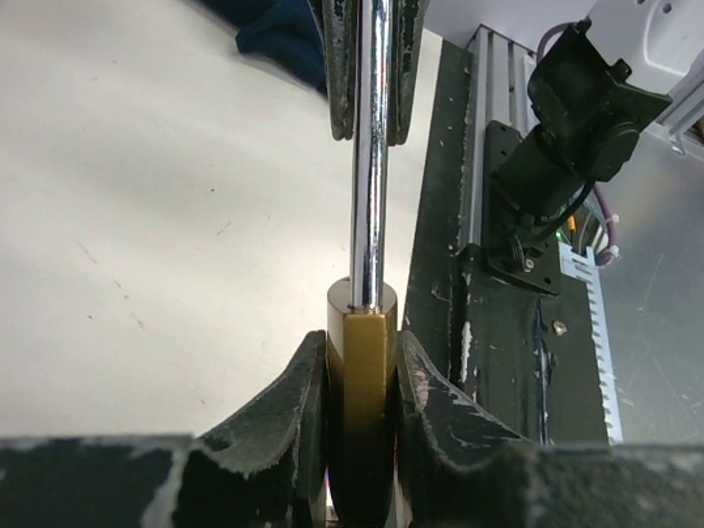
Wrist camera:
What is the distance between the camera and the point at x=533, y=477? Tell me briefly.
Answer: The camera sees the point at x=533, y=477 at a depth of 1.2 inches.
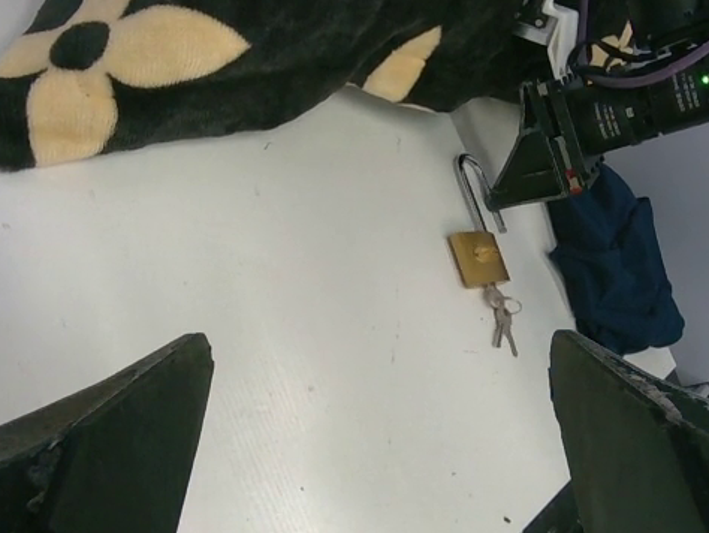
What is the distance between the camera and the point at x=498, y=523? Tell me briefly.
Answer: The camera sees the point at x=498, y=523 at a depth of 15.5 inches.
